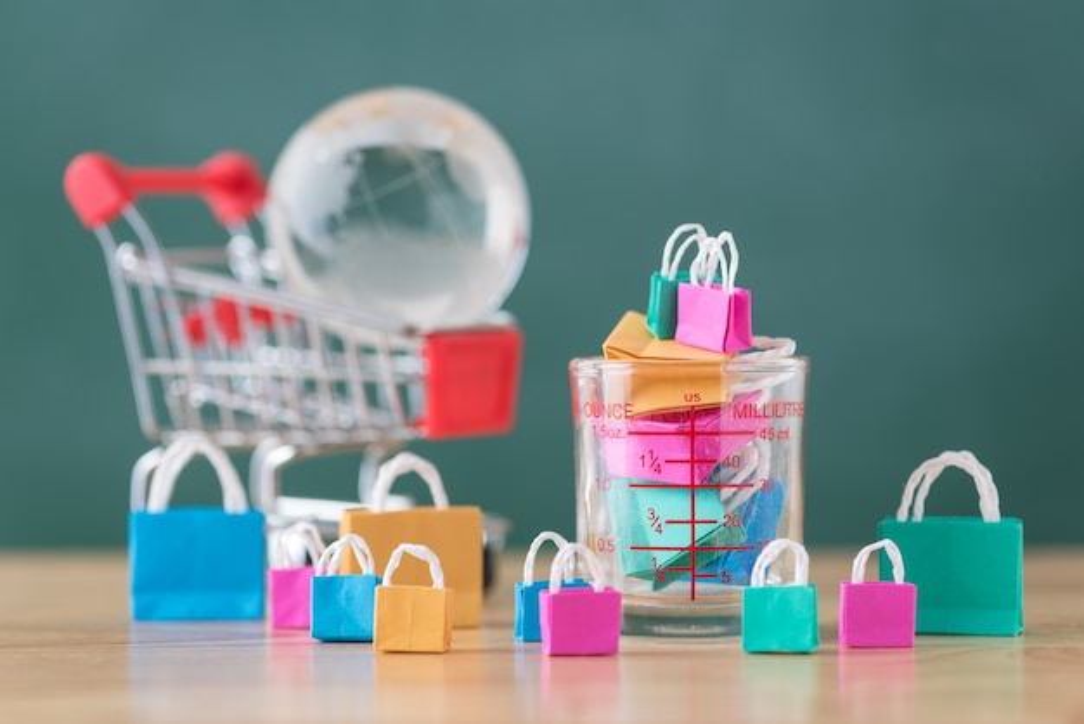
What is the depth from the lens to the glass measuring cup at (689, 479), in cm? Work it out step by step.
Edges: (689, 361), (689, 637)
Real size across the line of sight: about 5.7 cm
Size in the image = 637 - 361 = 276 px
Focal length: about 3080 px
Depth = focal length * real size / size in the image = 3080 * 5.7 / 276 = 63.6 cm
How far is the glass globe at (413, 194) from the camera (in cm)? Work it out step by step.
Edges: (264, 213), (531, 215)
Real size across the line of sight: about 6.9 cm
Size in the image = sqrt((531 - 264)^2 + (215 - 213)^2) = 267 px
Depth = focal length * real size / size in the image = 3080 * 6.9 / 267 = 79.6 cm
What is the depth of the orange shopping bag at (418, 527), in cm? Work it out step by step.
Edges: (343, 510), (480, 623)
Real size across the line of sight: about 3.9 cm
Size in the image = sqrt((480 - 343)^2 + (623 - 510)^2) = 178 px
Depth = focal length * real size / size in the image = 3080 * 3.9 / 178 = 67.5 cm
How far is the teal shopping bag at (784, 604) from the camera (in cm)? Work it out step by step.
Edges: (779, 538), (779, 653)
Real size across the line of sight: about 2.3 cm
Size in the image = 653 - 538 = 115 px
Depth = focal length * real size / size in the image = 3080 * 2.3 / 115 = 61.6 cm
